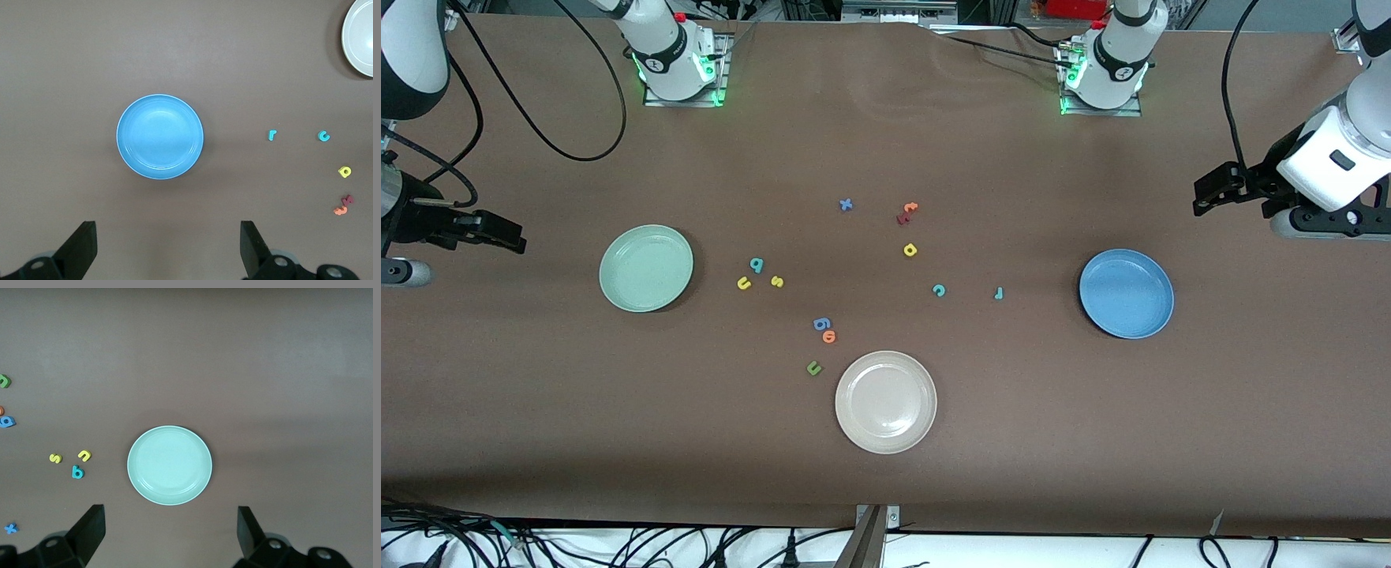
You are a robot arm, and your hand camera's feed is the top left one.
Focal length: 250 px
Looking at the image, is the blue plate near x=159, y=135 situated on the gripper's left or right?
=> left
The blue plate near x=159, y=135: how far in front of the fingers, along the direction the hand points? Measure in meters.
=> ~0.411 meters
